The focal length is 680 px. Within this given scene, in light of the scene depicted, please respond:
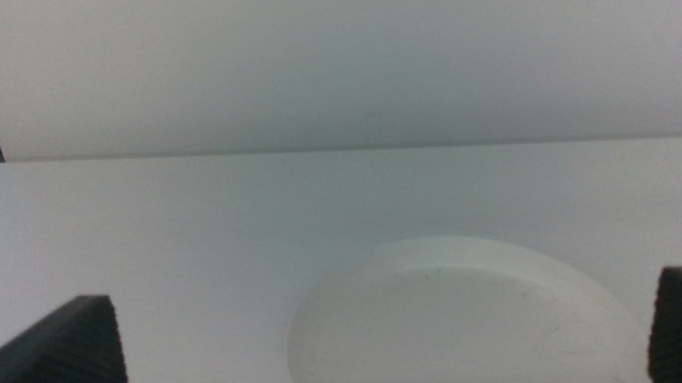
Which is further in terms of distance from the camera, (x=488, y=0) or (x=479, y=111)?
(x=479, y=111)

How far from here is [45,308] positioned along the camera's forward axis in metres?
0.407

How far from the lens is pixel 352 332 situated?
0.380 metres

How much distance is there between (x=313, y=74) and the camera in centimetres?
59.6

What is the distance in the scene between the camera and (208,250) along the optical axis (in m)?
0.453

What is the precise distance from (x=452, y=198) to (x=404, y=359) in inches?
6.71

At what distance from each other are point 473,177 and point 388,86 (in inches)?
5.13

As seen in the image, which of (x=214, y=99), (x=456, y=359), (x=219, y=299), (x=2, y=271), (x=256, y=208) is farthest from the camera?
(x=214, y=99)

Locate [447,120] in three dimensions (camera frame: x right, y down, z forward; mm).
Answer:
(100, -66, 627)

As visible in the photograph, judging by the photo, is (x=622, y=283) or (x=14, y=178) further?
(x=14, y=178)

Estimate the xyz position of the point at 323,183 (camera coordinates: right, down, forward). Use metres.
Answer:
(-0.013, -0.006, 0.527)

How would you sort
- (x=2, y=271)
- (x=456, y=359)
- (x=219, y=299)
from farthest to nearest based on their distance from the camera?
1. (x=2, y=271)
2. (x=219, y=299)
3. (x=456, y=359)

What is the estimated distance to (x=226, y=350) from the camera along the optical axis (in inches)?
14.64

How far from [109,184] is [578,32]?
0.415 m

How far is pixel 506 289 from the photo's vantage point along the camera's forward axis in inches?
16.01

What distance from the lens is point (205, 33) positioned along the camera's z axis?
57.3cm

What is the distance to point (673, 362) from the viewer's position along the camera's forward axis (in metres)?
0.111

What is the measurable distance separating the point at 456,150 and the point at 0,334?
0.358m

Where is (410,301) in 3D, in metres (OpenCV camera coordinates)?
(0.041, 0.065, 0.401)

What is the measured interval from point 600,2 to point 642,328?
323 mm

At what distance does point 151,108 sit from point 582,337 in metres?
0.412

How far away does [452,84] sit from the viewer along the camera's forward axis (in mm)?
608

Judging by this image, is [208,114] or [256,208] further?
[208,114]
